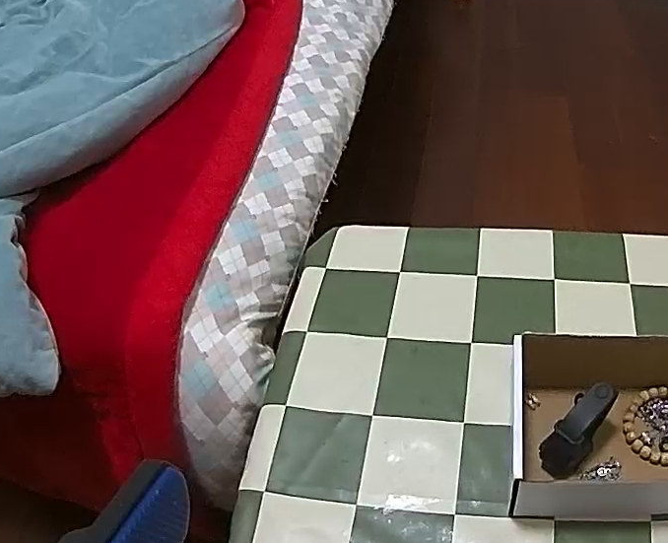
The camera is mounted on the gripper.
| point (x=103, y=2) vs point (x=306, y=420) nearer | point (x=306, y=420) |
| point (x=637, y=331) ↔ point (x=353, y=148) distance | 1049 mm |
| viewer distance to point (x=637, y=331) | 477 mm |
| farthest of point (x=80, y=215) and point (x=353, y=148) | point (x=353, y=148) |
